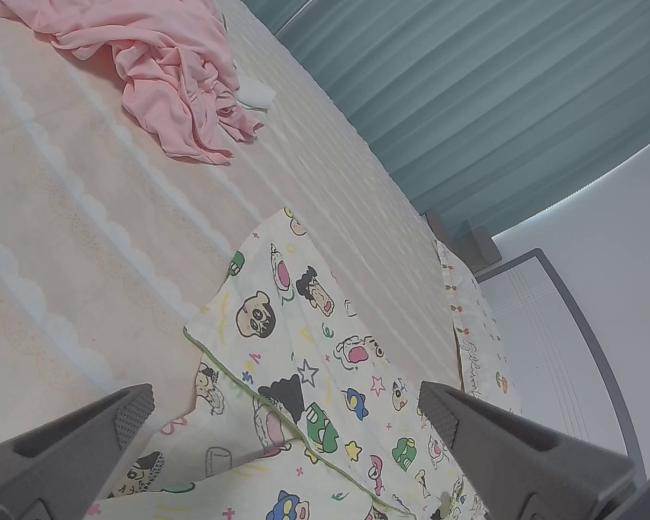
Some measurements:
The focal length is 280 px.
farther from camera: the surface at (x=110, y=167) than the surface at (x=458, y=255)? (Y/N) N
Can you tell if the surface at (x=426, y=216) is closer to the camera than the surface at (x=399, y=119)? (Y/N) N
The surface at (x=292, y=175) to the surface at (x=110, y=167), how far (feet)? around 1.0 ft
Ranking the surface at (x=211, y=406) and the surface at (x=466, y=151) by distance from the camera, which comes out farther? the surface at (x=466, y=151)
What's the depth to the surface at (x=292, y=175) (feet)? around 1.4 ft
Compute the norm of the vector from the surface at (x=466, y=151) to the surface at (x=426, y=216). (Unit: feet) around 1.5 ft
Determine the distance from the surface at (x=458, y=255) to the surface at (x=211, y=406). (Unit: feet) around 5.5 ft
